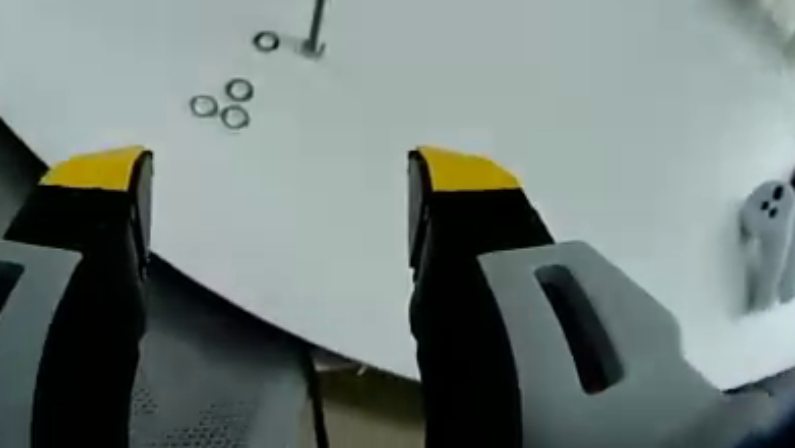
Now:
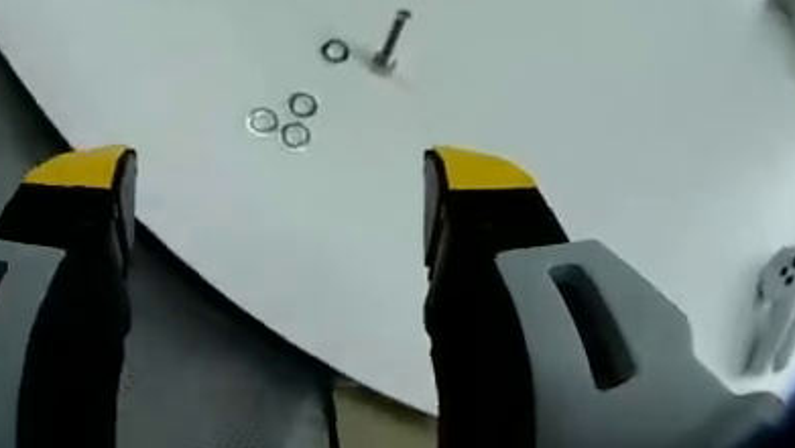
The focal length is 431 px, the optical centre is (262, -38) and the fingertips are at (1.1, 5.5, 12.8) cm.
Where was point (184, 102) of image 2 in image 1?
[128, 96]
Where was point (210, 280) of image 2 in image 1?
[168, 260]
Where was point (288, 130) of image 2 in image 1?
[228, 113]
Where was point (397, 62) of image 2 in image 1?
[325, 44]
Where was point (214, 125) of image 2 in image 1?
[158, 113]
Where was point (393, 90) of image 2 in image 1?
[324, 72]
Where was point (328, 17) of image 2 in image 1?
[259, 10]
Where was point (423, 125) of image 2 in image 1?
[359, 102]
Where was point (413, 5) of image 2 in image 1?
out of view
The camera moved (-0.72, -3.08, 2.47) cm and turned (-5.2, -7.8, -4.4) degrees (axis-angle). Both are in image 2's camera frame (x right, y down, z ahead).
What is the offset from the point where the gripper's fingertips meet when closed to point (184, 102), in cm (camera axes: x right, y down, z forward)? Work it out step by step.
Match in image 1: (128, 96)
Lens distortion: small
With the camera's turn undone = (128, 96) rotated by (5.2, 7.8, 4.4) degrees = (185, 43)
Shift in y = 43 - 102 = -59 px
Pixels from centre = 43 - (-38) = 81 px
Depth = (focal length * move down - pixels from centre * move ahead) / shift = (431 * (-3.08) - 81 * 2.47) / (-59) = (-1327.48 - 200.07) / (-59) = -1527.55 / (-59) = 25.9 cm
Right of the camera ≈ -5.0 cm
Down from the camera ≈ 8.9 cm
Offset = (right, down, depth) - fingertips = (-5.0, 8.9, 25.9) - (1.1, 5.5, 12.8) = (-6.1, 3.4, 13.1) cm
Between the fingers? no
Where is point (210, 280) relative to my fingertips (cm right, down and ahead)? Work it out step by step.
Match in image 1: (168, 260)
Lens distortion: too large to triangulate
Depth by eye ≈ 18.6 cm
Right of the camera ≈ -2.9 cm
Down from the camera ≈ 17.3 cm
Offset = (right, down, depth) - fingertips = (-2.9, 17.3, 18.6) - (1.1, 5.5, 12.8) = (-4.0, 11.8, 5.8) cm
Between the fingers? no
